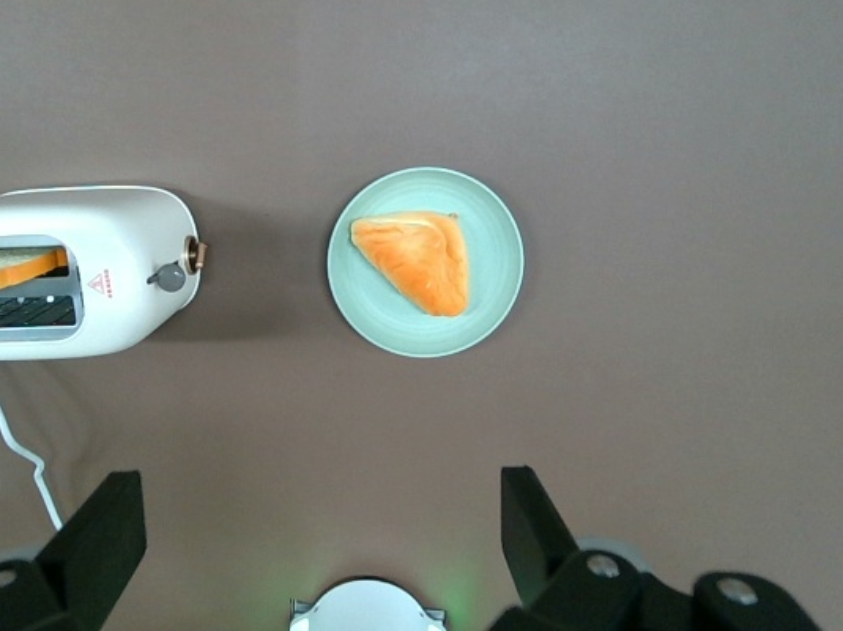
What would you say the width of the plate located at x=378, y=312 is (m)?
0.198 meters.
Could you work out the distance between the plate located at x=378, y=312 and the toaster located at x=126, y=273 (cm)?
26.1 centimeters.
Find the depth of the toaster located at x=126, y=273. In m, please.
0.486 meters.
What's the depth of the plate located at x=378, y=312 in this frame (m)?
0.640 meters.
